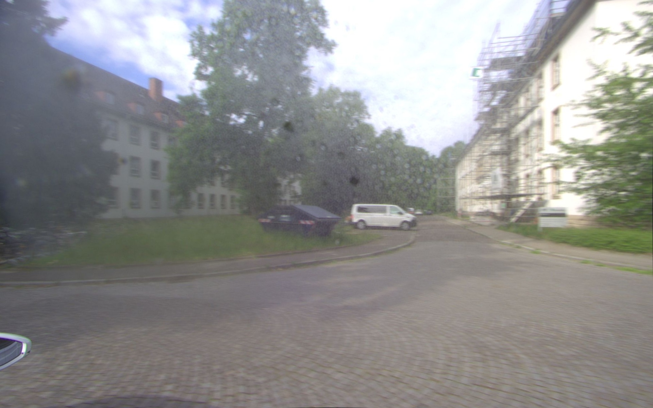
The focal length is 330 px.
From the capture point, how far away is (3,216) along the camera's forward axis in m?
17.2

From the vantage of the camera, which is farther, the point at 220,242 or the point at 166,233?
the point at 166,233

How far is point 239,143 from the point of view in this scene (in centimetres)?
3573

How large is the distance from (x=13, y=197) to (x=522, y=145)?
116 feet

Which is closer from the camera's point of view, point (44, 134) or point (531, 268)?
point (531, 268)

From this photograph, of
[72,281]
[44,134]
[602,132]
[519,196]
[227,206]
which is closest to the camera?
[72,281]

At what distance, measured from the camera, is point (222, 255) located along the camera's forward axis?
35.2 feet

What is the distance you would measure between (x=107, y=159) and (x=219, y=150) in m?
13.3

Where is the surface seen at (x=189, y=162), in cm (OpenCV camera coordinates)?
(-1211, -406, 2940)

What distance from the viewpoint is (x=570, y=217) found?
19.8 metres

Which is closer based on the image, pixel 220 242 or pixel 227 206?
pixel 220 242

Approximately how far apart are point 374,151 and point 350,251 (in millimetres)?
41036

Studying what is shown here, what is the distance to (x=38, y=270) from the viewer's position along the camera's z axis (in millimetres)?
9000

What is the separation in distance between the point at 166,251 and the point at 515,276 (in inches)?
385

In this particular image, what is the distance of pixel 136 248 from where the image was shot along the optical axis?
10.7 meters

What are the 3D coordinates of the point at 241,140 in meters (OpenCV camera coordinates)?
(-9.09, -7.10, 35.57)

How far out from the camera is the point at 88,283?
7924mm

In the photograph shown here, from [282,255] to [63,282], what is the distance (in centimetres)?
590

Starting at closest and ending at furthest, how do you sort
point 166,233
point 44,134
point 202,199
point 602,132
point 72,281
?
point 72,281 → point 166,233 → point 602,132 → point 44,134 → point 202,199

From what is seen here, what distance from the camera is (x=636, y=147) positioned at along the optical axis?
447 inches

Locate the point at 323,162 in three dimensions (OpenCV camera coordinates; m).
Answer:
(-0.51, -6.20, 45.01)

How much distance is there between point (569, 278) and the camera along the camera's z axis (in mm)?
7572

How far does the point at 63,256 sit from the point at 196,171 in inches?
768
